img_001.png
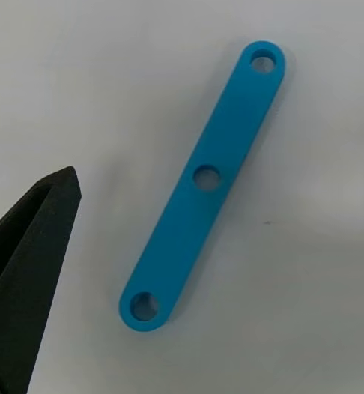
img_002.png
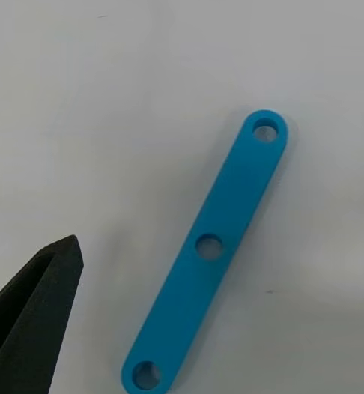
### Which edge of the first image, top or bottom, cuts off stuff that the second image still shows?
Top

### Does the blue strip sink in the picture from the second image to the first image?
No

